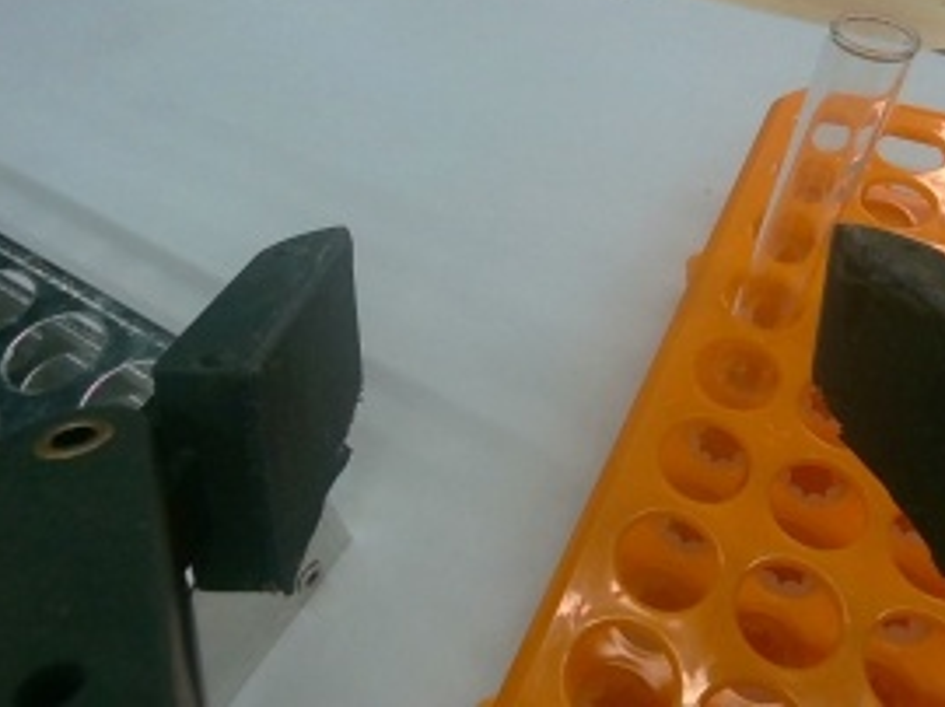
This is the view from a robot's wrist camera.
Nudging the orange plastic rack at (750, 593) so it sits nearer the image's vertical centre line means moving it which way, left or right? left
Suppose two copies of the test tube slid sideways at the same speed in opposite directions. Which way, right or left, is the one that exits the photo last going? left
